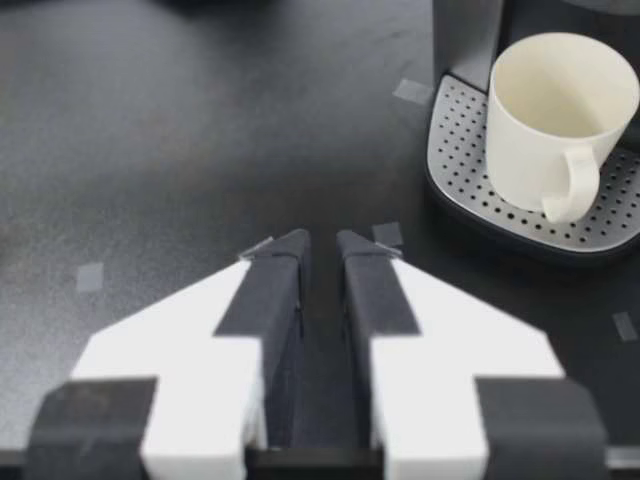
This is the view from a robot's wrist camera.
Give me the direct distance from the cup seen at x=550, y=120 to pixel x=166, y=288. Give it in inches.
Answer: roughly 11.2 in
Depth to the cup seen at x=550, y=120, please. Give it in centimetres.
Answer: roughly 42.0 cm
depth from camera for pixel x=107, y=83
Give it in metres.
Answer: roughly 0.553 m
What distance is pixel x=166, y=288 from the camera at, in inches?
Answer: roughly 17.7 in
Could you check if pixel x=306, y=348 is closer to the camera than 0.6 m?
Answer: yes
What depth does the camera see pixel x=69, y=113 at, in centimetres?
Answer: roughly 54.0 cm
